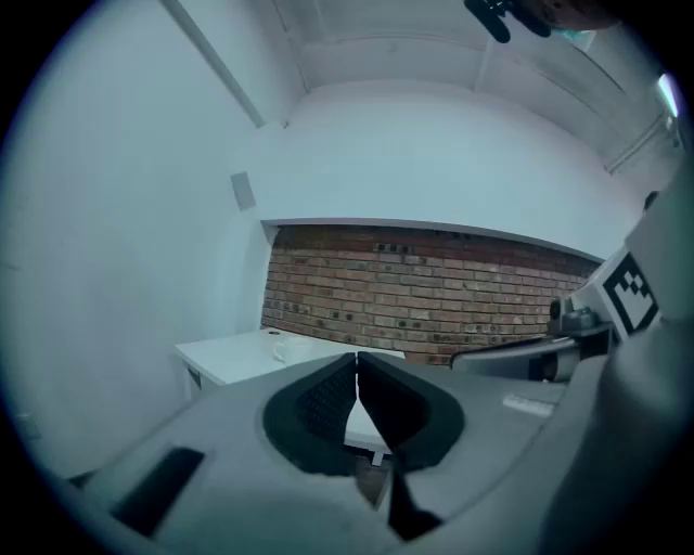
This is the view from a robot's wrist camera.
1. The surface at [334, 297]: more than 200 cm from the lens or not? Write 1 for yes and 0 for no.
0
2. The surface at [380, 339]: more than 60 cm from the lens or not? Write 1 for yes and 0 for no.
1
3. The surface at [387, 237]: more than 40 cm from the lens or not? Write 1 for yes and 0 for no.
1
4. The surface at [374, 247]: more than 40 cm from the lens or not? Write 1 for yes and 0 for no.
1
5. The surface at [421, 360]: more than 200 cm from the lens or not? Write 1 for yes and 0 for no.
0
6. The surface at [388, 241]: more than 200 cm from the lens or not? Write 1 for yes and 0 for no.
0
